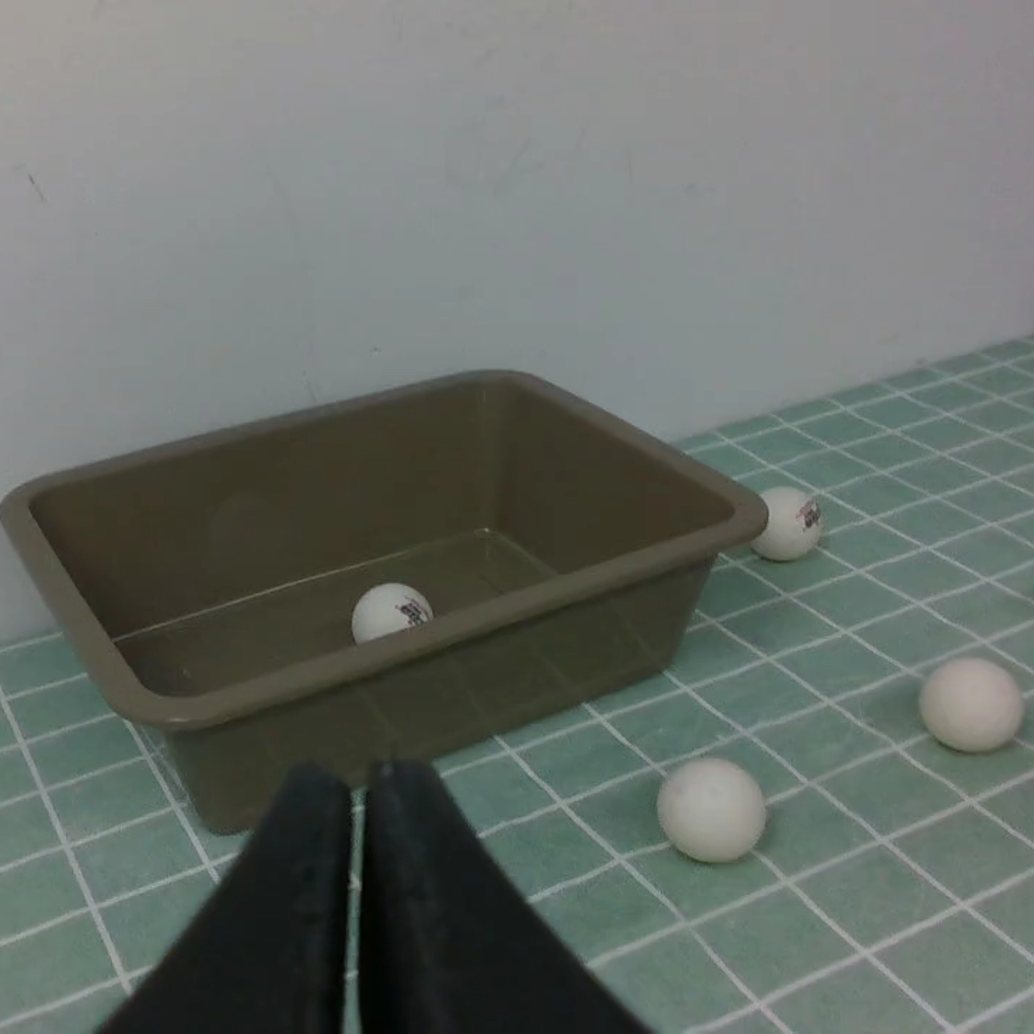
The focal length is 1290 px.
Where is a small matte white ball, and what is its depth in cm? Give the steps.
Pixel: (710, 802)
Endpoints: (658, 810), (764, 810)
Apparent size = 764 − 658 = 106 px
Actual size ≈ 3.9 cm
Distance from the camera = focal length × actual size ÷ apparent size = 1290 × 3.9 ÷ 106 = 47.5 cm
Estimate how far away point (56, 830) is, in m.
0.554
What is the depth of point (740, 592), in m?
0.686
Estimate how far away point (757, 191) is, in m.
0.798
